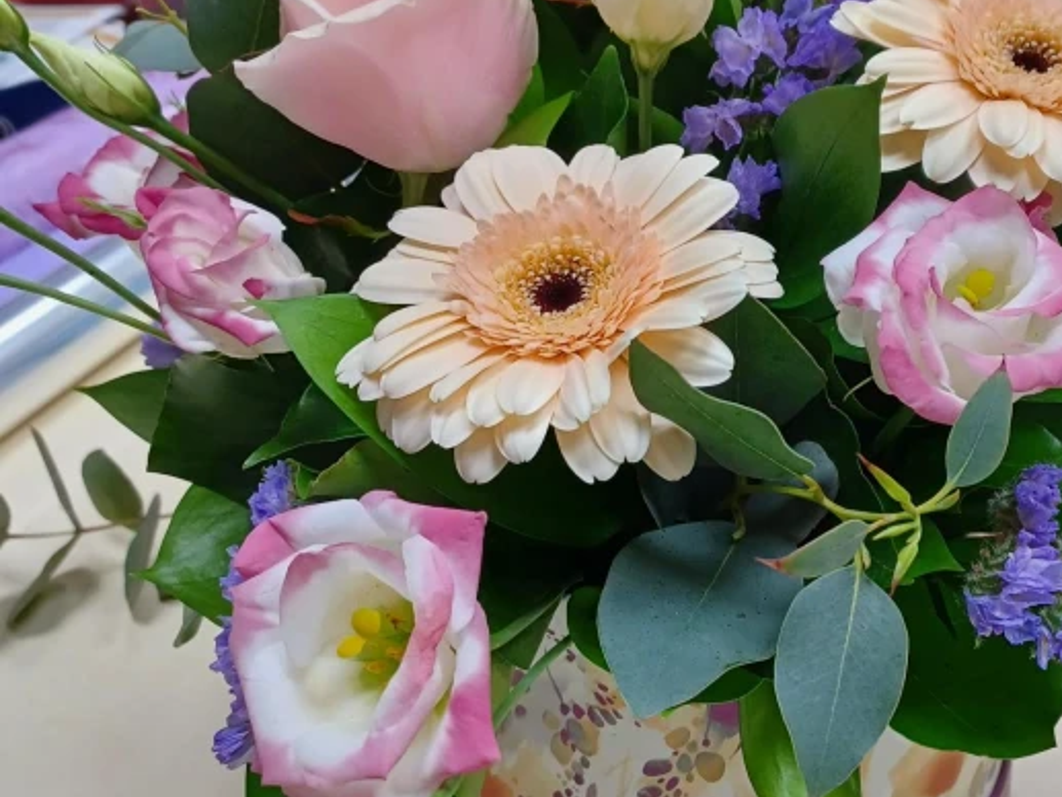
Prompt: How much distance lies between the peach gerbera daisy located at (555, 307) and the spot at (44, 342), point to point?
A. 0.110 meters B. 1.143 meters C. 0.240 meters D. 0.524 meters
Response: D

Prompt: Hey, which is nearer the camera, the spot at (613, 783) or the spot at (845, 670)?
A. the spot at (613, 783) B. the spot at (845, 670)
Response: B

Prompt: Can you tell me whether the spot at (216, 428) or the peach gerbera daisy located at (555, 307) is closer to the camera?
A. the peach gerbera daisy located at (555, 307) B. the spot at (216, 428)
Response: A

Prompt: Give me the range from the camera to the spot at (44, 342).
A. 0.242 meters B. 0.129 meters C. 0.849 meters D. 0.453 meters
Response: C

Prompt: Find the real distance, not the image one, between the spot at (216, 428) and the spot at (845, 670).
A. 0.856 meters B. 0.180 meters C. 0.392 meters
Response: B

